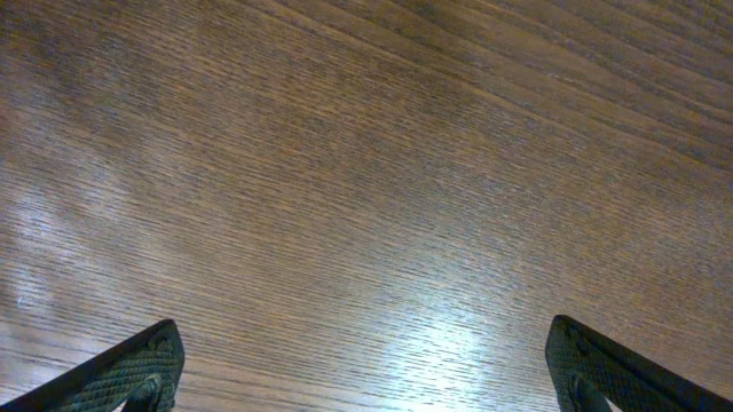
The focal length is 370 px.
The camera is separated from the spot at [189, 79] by 4.7 in.
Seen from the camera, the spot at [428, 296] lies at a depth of 6.0 in.
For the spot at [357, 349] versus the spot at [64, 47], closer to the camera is the spot at [64, 47].
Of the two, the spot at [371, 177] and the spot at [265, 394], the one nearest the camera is the spot at [371, 177].
